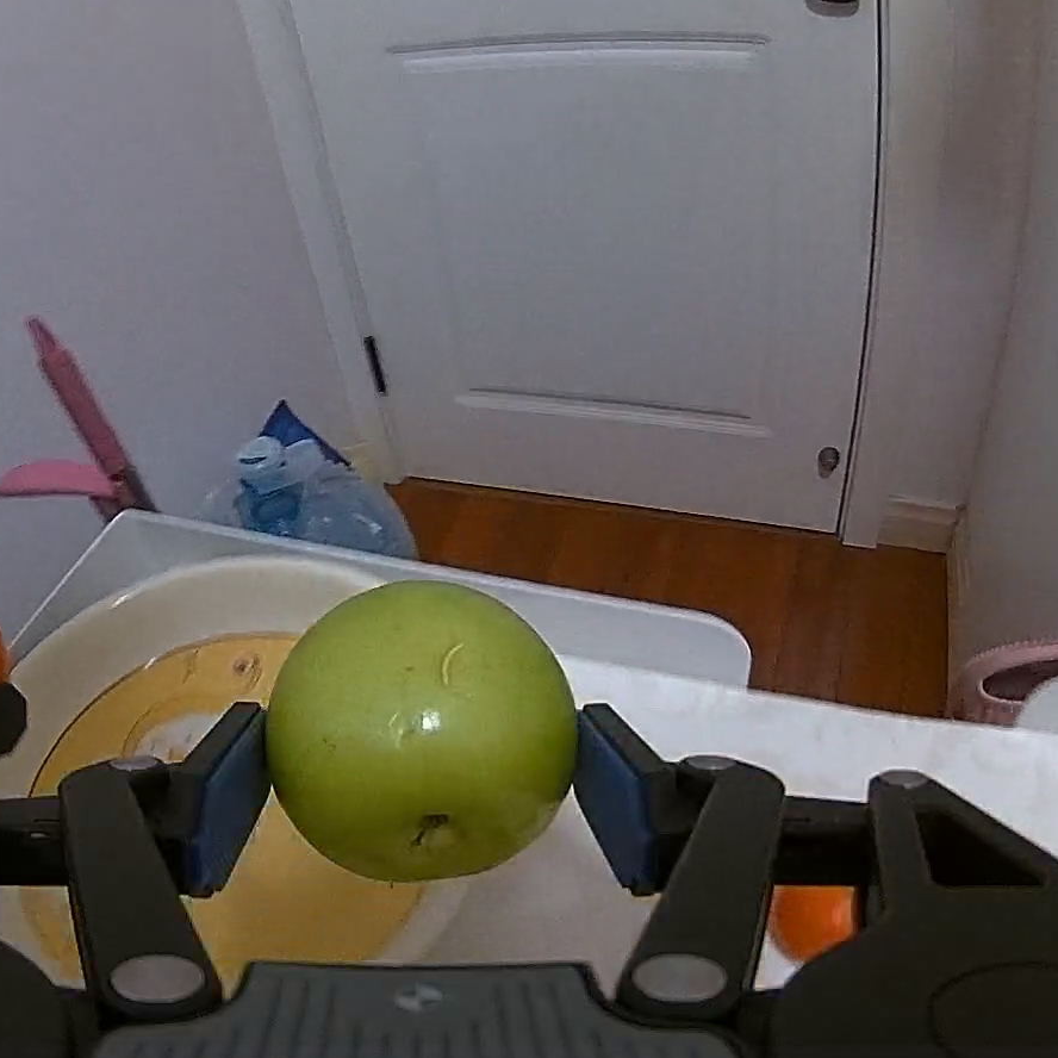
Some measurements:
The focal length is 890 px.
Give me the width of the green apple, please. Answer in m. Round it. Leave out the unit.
0.05
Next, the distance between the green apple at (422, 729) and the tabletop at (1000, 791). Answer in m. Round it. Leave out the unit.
0.25
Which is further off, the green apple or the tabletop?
tabletop
